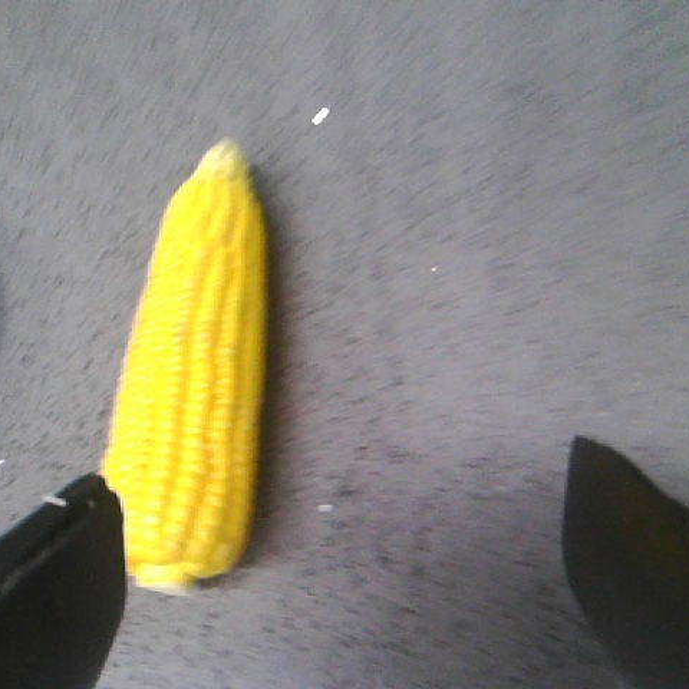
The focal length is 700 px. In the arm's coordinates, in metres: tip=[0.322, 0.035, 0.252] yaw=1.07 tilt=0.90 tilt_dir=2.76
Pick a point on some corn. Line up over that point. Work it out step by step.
Corn: at (181, 458)
Where the gripper would land: (420, 637)
Offset right in the image ≈ -0.069 m
Offset up in the image ≈ 0.049 m
Image right, in the arm's axes = (cos(yaw), sin(yaw)) = (cos(1.07), sin(1.07)) = (0.480, 0.877)
Image up, in the arm's axes = (-sin(yaw), cos(yaw)) = (-0.877, 0.480)
Move = offset right × image right + offset up × image up = -0.069 × (0.480, 0.877) + 0.049 × (-0.877, 0.480) = (-0.076, -0.037) m
Goal = tip + move = (0.322, 0.035) + (-0.076, -0.037) = (0.246, -0.002) m
Distance to move = √((-0.076)² + (-0.037)²) = 0.085 m
Lined up before moving (within 0.02 m)? 0.085 ≥ 0.02, so no
